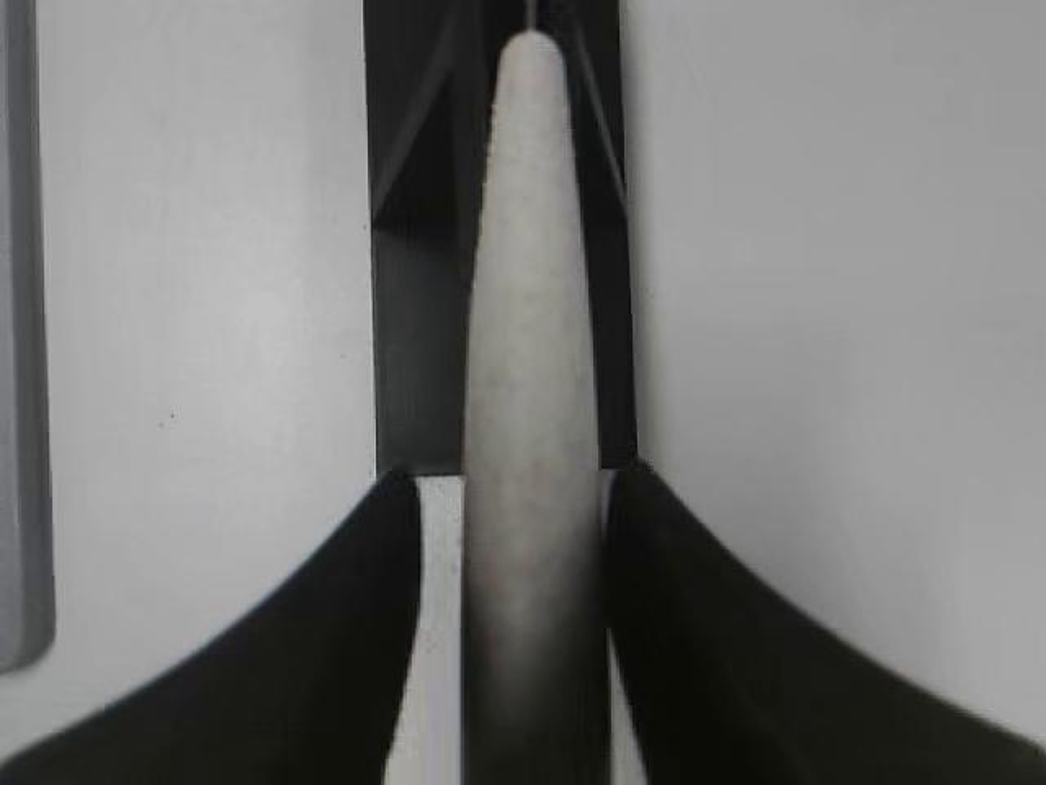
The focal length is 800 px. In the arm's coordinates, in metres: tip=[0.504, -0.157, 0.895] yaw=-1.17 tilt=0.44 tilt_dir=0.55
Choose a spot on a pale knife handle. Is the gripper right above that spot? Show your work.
Pale knife handle: pixel (527, 409)
Spot straight below the gripper: (518, 531)
Error right in the picture ≈ 0.003 m
Error up in the picture ≈ 0.019 m
Picture right, in the arm's axes = (cos(yaw), sin(yaw)) = (cos(-1.17), sin(-1.17)) = (0.390, -0.921)
Picture up, in the arm's axes = (-sin(yaw), cos(yaw)) = (0.921, 0.390)
Move = error right × picture right + error up × picture up = 0.003 × (0.390, -0.921) + 0.019 × (0.921, 0.390) = (0.019, 0.005) m
Target = tip + move = (0.504, -0.157) + (0.019, 0.005) = (0.523, -0.152) m
Length of the move = √(0.019² + 0.005²) = 0.01965 m
Lined up (within 0.02 m)? 0.01965 < 0.02, so yes
